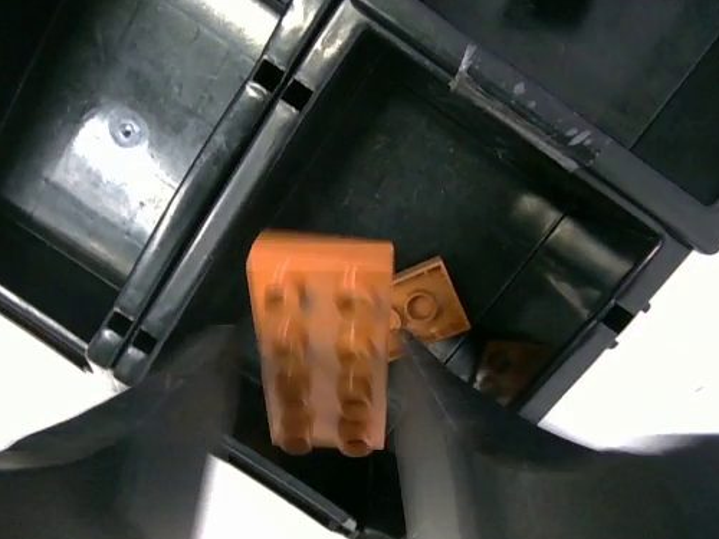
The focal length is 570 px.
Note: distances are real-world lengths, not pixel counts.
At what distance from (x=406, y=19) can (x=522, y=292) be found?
12.3 cm

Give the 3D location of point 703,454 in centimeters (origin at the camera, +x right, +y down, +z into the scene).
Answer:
(2.0, 1.1, 3.4)

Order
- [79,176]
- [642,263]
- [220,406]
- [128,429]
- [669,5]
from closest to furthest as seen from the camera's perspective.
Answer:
1. [128,429]
2. [220,406]
3. [642,263]
4. [669,5]
5. [79,176]

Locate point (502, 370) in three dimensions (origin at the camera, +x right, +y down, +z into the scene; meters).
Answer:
(0.050, 0.036, 0.202)

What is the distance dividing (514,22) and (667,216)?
0.10 metres

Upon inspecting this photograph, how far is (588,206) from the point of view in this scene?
188 millimetres

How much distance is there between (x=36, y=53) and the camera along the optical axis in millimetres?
227

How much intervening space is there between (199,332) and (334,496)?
0.09 meters

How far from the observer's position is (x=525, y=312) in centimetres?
21.5

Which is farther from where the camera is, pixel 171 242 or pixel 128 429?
pixel 171 242

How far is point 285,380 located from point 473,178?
0.432ft

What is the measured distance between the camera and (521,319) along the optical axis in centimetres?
21.4

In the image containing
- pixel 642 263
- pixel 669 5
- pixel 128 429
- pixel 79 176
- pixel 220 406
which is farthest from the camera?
pixel 79 176

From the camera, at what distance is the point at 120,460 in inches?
2.90

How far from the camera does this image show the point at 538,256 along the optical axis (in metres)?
0.23

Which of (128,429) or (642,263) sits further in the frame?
(642,263)

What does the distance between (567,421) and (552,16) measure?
0.17 meters

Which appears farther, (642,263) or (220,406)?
(642,263)

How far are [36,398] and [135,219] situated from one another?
10.8cm

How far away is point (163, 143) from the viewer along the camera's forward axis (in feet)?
0.77

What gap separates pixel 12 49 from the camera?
8.43 inches

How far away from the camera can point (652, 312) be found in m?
0.24

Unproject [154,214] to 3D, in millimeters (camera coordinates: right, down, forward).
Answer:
(-90, -24, 243)
